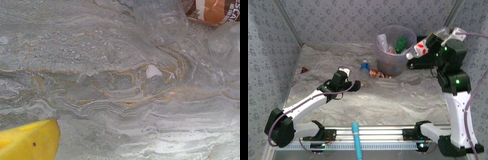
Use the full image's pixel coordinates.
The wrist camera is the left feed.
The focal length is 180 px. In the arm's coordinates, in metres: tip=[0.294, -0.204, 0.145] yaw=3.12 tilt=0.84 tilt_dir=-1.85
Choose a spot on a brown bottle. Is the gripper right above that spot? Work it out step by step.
Brown bottle: at (219, 2)
Spot straight below the gripper: (120, 129)
Error right in the image ~ 0.113 m
Error up in the image ~ 0.152 m
Image right, in the arm's axes = (cos(yaw), sin(yaw)) = (cos(3.12), sin(3.12)) = (-1.000, 0.022)
Image up, in the arm's axes = (-sin(yaw), cos(yaw)) = (-0.022, -1.000)
Move = error right * image right + error up * image up = 0.113 * (-1.000, 0.022) + 0.152 * (-0.022, -1.000) = (-0.116, -0.150) m
Goal = tip + move = (0.294, -0.204) + (-0.116, -0.150) = (0.178, -0.354) m
Distance to move = sqrt((-0.116)**2 + (-0.150)**2) = 0.190 m
Lined up (within 0.02 m)? 0.190 >= 0.02, so no
